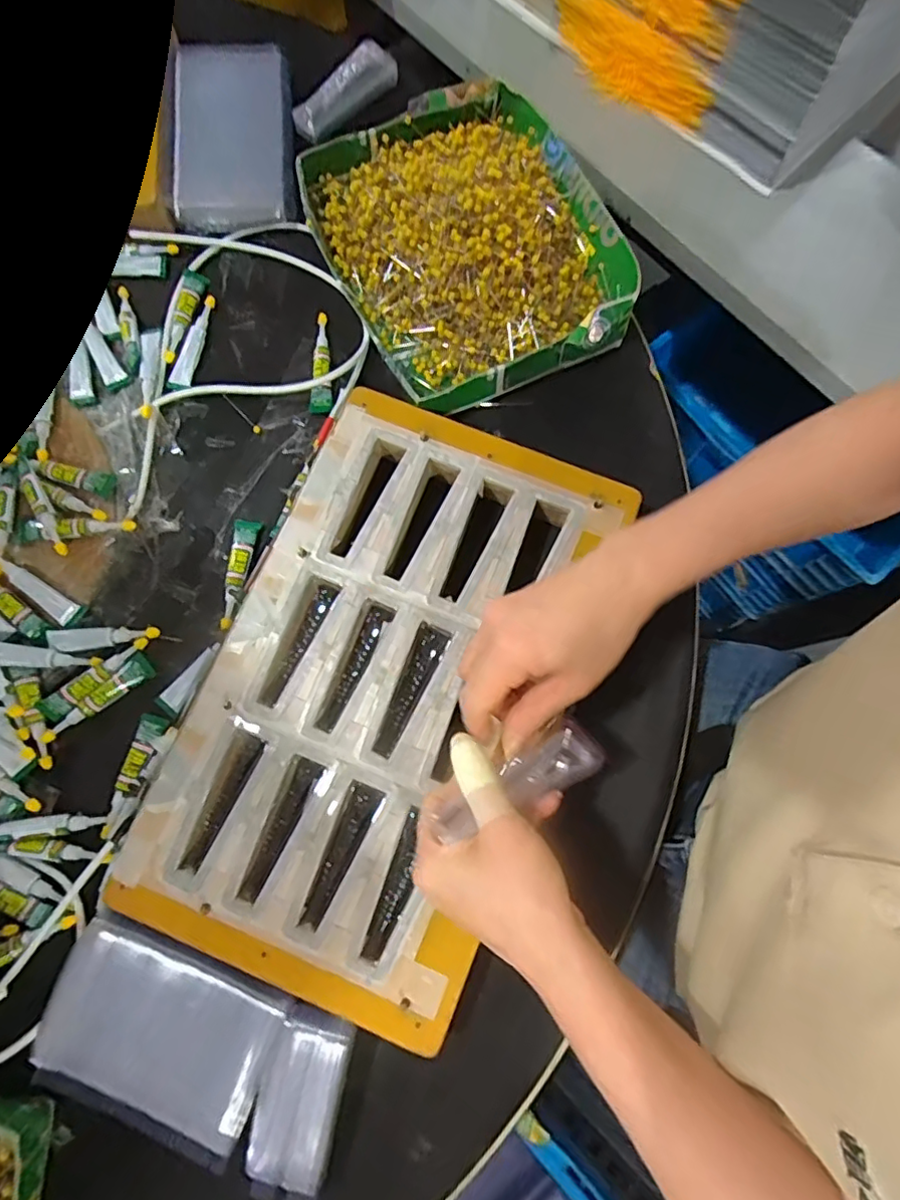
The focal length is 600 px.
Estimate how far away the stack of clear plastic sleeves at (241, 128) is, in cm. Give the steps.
Endpoints: (231, 45), (230, 233)
True size ≈ 15.9 cm
Size in pixels = √((231 - 230)² + (233 - 45)²) = 188 px
Depth = focal length · true size / size in pixels = 600 · 15.9 / 188 = 50.7 cm
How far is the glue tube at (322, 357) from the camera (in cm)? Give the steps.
Endpoints: (325, 314), (318, 415)
True size ≈ 8.0 cm
Size in pixels = √((325 - 318)² + (415 - 314)²) = 101 px
Depth = focal length · true size / size in pixels = 600 · 8.0 / 101 = 47.5 cm
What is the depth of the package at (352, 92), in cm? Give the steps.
Endpoints: (302, 138), (389, 53)
True size ≈ 10.7 cm
Size in pixels = √((389 - 302)² + (138 - 53)²) = 122 px
Depth = focal length · true size / size in pixels = 600 · 10.7 / 122 = 52.6 cm
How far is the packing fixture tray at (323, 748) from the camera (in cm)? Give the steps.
Endpoints: (475, 427), (268, 985)
True size ≈ 40.2 cm
Size in pixels = √((475 - 268)² + (985 - 427)²) = 595 px
Depth = focal length · true size / size in pixels = 600 · 40.2 / 595 = 40.5 cm
